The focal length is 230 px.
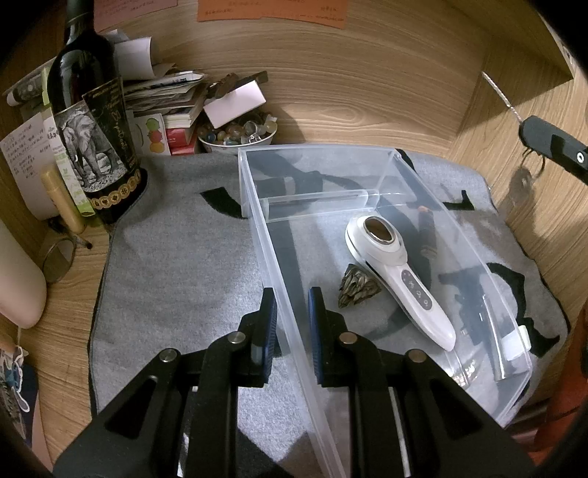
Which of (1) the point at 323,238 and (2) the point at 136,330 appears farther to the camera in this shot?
(1) the point at 323,238

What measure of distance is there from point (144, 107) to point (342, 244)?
24.9cm

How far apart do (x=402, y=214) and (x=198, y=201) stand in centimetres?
21.6

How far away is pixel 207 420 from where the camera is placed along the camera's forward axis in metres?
0.040

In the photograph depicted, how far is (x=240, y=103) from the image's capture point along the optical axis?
0.231 meters

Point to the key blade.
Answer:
(500, 94)

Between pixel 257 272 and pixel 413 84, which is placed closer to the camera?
pixel 257 272

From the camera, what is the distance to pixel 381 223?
0.190 metres

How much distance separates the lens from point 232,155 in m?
0.247

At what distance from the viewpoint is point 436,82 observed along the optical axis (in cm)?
28.4

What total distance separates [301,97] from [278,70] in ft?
0.197

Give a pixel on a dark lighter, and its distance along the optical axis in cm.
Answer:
(426, 235), 18.4 cm

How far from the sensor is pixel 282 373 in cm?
13.8

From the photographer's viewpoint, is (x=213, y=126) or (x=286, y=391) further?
(x=213, y=126)

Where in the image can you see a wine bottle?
[92,121]

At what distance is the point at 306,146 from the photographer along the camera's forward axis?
7.39 inches

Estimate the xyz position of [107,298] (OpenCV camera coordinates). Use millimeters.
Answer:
(-169, 55, 146)

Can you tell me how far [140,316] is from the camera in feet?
0.475

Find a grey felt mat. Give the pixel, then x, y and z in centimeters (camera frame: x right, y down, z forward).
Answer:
(184, 265), at (-9.7, 2.4, 18.0)

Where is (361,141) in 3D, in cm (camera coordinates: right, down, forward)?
(12.5, -17.9, 38.2)

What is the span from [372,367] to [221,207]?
0.676ft
